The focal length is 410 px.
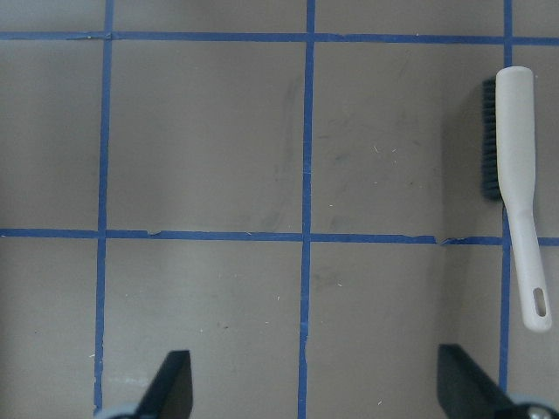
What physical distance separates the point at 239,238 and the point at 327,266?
110 mm

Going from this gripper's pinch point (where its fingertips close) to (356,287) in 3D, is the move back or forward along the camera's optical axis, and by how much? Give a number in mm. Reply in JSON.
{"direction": "forward", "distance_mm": 320}

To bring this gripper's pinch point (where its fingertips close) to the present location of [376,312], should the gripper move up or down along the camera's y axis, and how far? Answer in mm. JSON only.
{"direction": "down", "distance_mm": 62}

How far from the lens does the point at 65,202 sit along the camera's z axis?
1.586ft

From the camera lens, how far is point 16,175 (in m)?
0.484

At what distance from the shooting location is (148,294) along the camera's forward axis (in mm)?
483

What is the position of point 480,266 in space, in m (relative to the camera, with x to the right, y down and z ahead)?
(0.236, 0.066, 0.478)

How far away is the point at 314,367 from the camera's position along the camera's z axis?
1.580 feet

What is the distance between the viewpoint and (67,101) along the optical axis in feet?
1.581

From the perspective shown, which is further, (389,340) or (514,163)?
(389,340)

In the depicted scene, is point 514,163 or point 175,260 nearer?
point 514,163

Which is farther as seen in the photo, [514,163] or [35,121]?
[35,121]

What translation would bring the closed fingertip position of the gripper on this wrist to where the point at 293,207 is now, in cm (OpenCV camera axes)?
(0.3, -6.2, 32.1)

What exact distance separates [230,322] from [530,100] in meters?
0.414

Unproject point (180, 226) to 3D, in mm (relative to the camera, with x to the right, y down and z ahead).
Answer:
(-119, 19, 482)

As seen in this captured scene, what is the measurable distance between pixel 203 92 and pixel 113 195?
163 mm

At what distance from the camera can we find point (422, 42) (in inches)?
18.78

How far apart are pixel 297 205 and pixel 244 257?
0.088m

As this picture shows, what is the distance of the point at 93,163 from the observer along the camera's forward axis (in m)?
0.482

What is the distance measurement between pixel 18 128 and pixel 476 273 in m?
0.571

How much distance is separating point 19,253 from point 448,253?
0.512 metres

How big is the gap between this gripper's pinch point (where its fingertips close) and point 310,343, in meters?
0.337

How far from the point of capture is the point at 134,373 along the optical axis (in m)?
0.484

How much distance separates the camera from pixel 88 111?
482mm

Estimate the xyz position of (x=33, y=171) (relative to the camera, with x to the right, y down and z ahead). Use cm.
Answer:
(-29.5, -4.7, 48.4)
